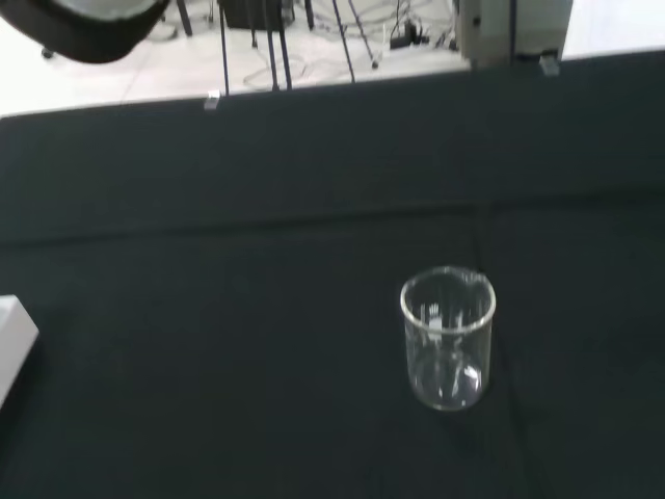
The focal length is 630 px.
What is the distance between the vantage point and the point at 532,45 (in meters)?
1.992

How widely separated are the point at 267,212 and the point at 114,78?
229.3cm

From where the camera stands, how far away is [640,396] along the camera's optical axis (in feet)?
1.635

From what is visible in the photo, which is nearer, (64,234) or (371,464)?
(371,464)

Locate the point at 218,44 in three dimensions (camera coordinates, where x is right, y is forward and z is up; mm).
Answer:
(-534, 2920, 945)

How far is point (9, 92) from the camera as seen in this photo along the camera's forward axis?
8.881 feet

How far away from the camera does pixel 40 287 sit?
660 millimetres

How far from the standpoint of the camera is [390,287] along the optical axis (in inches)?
24.19

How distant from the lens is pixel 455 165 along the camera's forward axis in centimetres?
76.3

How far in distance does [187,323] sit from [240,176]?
24.5 cm

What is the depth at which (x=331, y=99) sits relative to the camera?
0.917 m

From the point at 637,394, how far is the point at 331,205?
0.367 meters

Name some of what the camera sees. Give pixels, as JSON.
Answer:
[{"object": "small clear glass beaker", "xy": [448, 350]}]

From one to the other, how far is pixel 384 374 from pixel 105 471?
0.758 ft

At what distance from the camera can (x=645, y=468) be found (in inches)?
17.85

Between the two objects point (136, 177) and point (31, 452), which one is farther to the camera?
point (136, 177)

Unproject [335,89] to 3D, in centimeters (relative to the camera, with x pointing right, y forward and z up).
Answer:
(-0.1, 93.8, 23.7)

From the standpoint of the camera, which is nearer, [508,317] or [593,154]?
[508,317]
